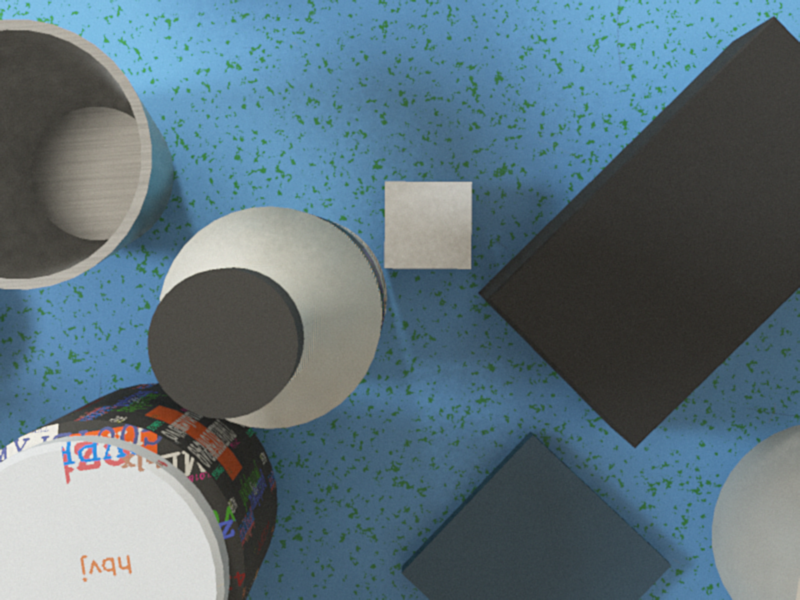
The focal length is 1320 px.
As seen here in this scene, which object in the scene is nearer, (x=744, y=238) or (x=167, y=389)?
(x=167, y=389)

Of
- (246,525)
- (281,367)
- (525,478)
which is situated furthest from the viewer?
(525,478)

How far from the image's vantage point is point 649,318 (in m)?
0.437

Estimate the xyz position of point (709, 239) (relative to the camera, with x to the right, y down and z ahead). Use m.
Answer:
(0.102, -0.020, 0.436)

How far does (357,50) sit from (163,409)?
15.5 cm

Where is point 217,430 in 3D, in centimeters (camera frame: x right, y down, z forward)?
(-6.1, 4.4, 44.1)

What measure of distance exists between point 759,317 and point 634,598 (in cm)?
12.1

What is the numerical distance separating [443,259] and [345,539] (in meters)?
0.116

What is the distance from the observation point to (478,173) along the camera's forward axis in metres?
0.491

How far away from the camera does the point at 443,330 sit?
1.619 feet

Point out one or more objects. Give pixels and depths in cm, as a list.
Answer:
- box (671,242): 43.6 cm
- bottle (269,321): 26.2 cm

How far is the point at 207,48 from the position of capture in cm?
48.9

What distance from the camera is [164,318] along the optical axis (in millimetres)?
262

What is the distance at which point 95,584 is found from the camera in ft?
1.207

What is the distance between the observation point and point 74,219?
488mm

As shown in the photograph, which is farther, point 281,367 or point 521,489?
point 521,489

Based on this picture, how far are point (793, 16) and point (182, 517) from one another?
0.291 metres

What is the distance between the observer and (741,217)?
17.14 inches
